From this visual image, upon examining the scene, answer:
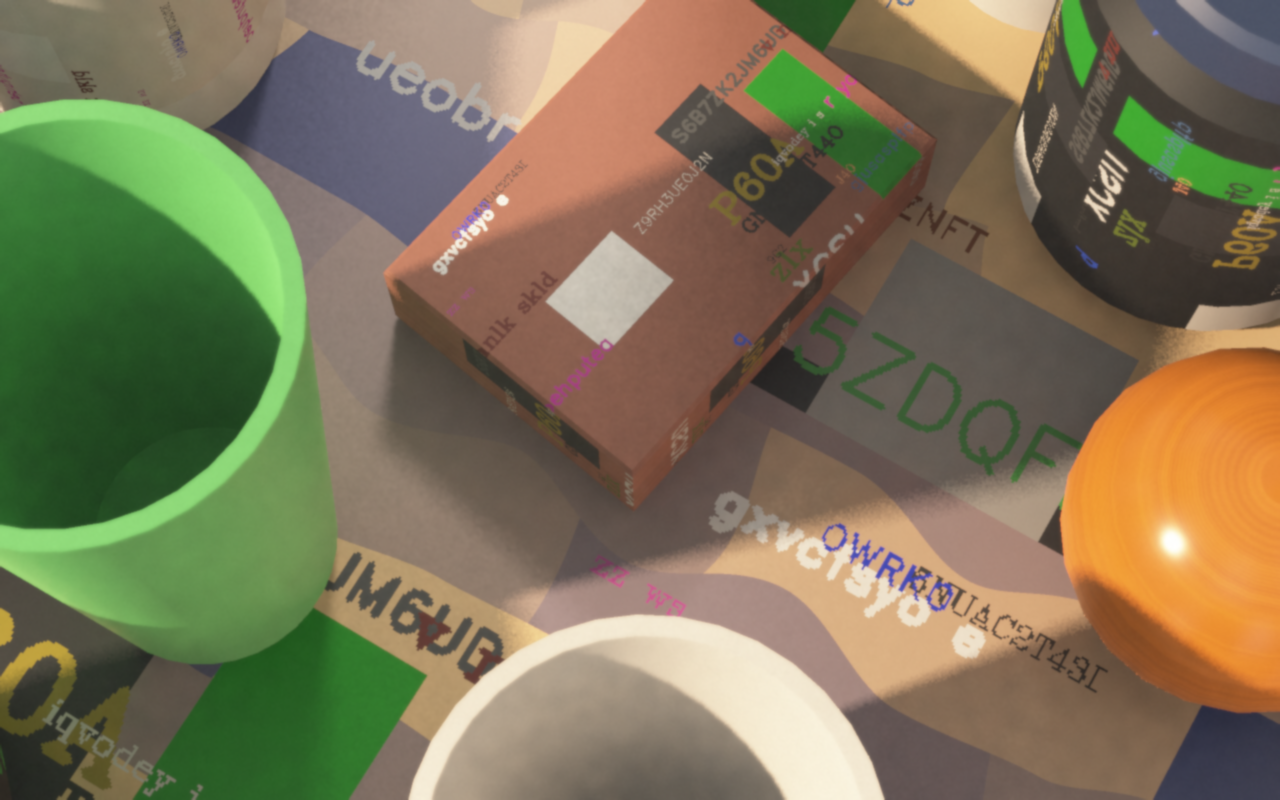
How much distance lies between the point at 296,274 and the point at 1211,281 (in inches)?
6.72

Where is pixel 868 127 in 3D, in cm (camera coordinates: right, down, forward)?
(4.2, -5.0, 42.5)

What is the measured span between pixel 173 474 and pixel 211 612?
5.9 centimetres

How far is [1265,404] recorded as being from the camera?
14.69 inches

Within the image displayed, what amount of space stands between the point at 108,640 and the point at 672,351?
11.3cm

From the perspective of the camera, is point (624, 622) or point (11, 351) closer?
point (624, 622)

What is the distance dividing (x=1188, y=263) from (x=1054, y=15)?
1.91 inches

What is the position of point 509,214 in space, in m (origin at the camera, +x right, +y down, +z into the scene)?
(-0.023, -0.033, 0.420)

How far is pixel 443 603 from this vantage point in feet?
1.376

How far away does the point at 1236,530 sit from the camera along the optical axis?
0.366m

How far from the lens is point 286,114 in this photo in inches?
17.77

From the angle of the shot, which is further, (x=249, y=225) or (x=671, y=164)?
(x=671, y=164)

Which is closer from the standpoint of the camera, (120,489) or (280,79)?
(120,489)

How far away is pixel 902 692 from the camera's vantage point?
41.4cm

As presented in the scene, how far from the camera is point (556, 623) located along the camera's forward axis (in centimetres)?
41.8

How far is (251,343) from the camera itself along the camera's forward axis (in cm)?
38.3

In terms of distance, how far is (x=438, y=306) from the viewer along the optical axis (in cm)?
41.4
